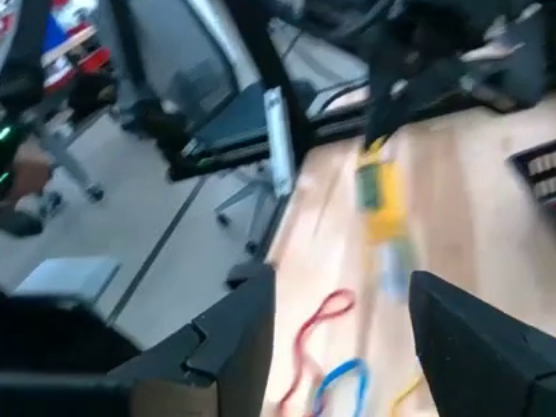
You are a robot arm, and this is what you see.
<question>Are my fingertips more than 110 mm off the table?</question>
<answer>Yes.</answer>
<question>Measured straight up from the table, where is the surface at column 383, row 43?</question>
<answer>203 mm.</answer>
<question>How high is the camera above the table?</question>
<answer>305 mm.</answer>
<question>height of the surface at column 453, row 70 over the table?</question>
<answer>170 mm.</answer>
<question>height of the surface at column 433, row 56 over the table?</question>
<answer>178 mm.</answer>
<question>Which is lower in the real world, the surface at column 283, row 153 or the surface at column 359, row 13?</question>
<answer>The surface at column 283, row 153.</answer>
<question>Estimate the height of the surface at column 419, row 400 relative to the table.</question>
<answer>0 mm.</answer>
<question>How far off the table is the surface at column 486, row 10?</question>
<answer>207 mm.</answer>
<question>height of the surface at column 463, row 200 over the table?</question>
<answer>0 mm.</answer>
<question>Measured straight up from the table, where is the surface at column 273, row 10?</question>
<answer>202 mm.</answer>
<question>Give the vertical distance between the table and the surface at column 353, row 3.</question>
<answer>230 mm.</answer>
